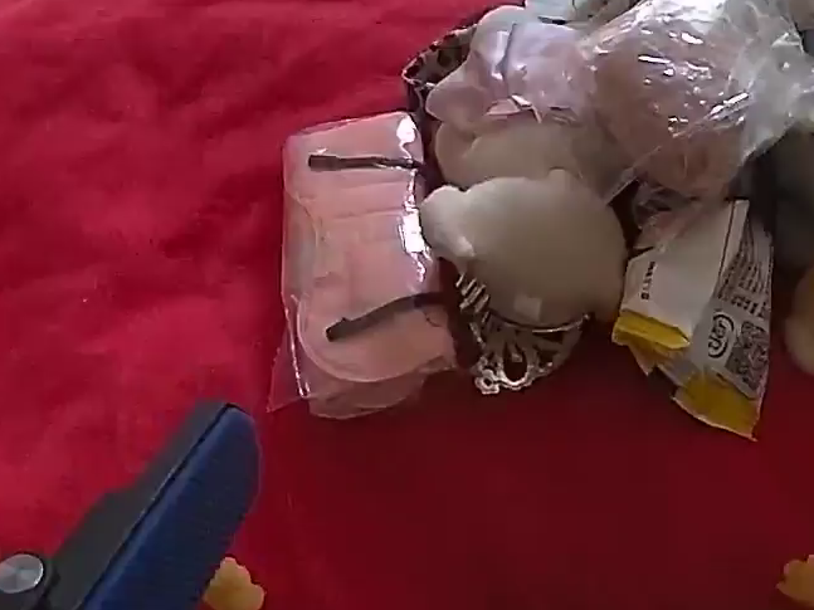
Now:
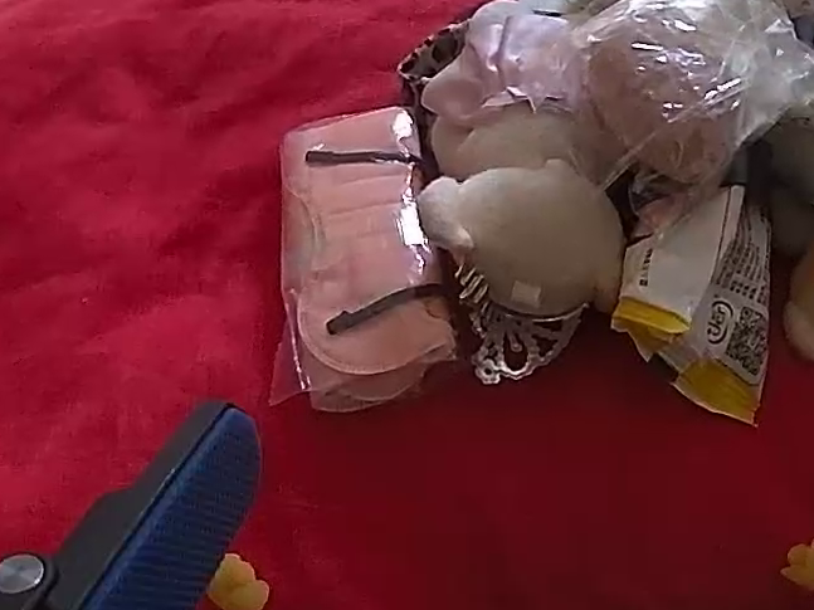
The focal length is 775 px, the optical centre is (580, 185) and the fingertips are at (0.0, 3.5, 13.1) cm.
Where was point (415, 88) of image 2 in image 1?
[420, 94]
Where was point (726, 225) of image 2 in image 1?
[729, 240]
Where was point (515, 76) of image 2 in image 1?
[520, 84]
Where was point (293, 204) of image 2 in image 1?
[295, 208]
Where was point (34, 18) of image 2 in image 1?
[38, 13]
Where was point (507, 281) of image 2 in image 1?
[509, 291]
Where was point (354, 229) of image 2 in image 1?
[356, 235]
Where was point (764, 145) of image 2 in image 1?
[768, 160]
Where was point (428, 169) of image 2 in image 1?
[431, 176]
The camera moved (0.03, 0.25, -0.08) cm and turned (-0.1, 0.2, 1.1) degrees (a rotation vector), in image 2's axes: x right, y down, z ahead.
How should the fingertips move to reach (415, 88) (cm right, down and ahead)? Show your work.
Same point in image 1: (420, 94)
Lens distortion: small
Corrected for the turn = (420, 94) rotated by (0.1, -0.2, -1.1) degrees = (415, 96)
Shift in y = 96 - 88 = 8 px, too small to triangulate
Depth ≈ 24.3 cm
Right of the camera = (x - centre x) * depth / focal length = (415 - 580) * 24.3 / 775 = -5.2 cm
Down from the camera = (y - centre y) * depth / focal length = (88 - 185) * 24.3 / 775 = -3.0 cm
Offset = (right, down, depth) - fingertips = (-5.2, -3.0, 24.3) - (0.0, 3.5, 13.1) = (-5.2, -6.5, 11.2) cm
Between the fingers? no
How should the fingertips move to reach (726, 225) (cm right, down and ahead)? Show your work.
Same point in image 1: (729, 240)
Lens distortion: too large to triangulate
Depth ≈ 19.6 cm
Right of the camera = (x - centre x) * depth / focal length = (726 - 580) * 19.6 / 775 = 3.7 cm
Down from the camera = (y - centre y) * depth / focal length = (225 - 185) * 19.6 / 775 = 1.0 cm
Offset = (right, down, depth) - fingertips = (3.7, 1.0, 19.6) - (0.0, 3.5, 13.1) = (3.7, -2.5, 6.5) cm
Between the fingers? no
